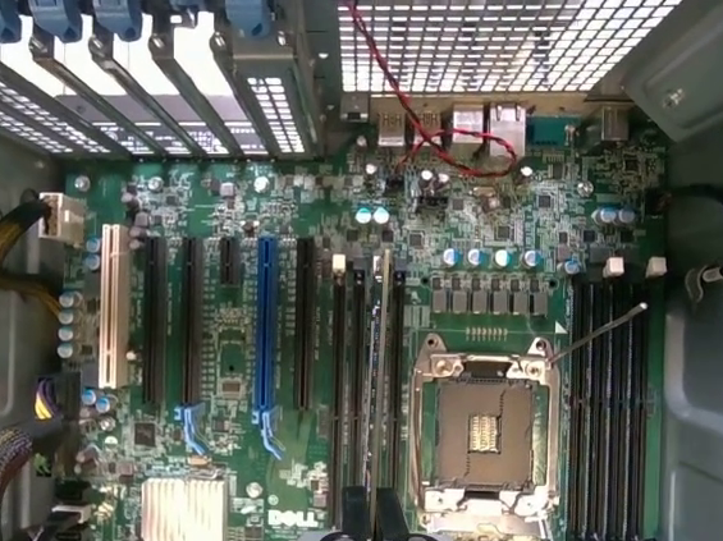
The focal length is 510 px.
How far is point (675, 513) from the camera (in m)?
0.250
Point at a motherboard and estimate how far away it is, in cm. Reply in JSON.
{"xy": [229, 385], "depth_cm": 27.4}
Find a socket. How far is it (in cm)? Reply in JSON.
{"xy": [484, 429], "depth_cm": 26.5}
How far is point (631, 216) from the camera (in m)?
0.253
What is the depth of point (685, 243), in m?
0.245
